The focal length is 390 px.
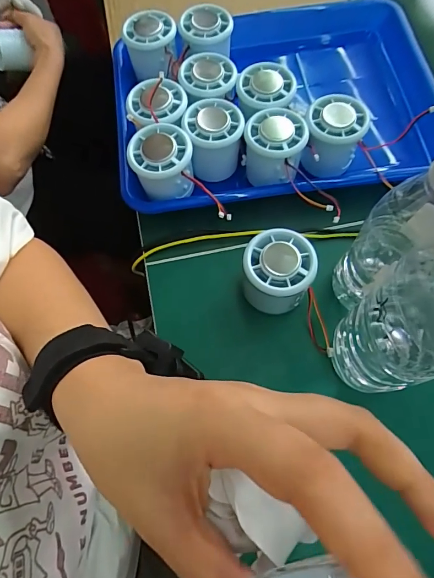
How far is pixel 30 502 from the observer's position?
24.2cm

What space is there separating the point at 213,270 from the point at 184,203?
0.223 ft

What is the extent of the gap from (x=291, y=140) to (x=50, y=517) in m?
0.34

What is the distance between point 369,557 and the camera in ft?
0.30

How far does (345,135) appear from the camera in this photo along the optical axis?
0.34 m

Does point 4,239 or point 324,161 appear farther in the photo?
point 324,161

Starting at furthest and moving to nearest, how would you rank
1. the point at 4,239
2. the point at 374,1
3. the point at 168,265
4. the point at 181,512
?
the point at 374,1 → the point at 168,265 → the point at 4,239 → the point at 181,512

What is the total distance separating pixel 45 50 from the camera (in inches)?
20.38

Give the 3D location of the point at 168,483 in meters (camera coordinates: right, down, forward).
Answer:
(-0.018, 0.070, 0.140)

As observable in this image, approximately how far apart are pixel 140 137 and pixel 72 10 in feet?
3.14

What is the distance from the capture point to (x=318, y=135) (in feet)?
1.12

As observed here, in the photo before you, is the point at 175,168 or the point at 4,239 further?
the point at 175,168

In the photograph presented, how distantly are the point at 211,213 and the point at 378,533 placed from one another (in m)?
0.30

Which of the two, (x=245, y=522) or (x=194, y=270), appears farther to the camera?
(x=194, y=270)

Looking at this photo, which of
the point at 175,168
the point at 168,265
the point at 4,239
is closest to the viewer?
the point at 4,239

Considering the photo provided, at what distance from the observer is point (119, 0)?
598mm

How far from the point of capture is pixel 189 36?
1.289 ft

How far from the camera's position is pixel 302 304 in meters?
0.34

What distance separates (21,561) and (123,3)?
715mm

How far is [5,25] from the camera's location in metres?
0.56

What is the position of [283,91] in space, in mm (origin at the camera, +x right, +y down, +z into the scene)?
(62, -183, 358)

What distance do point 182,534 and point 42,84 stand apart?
1.839 ft

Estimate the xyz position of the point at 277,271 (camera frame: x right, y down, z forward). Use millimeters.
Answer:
(47, -14, 296)
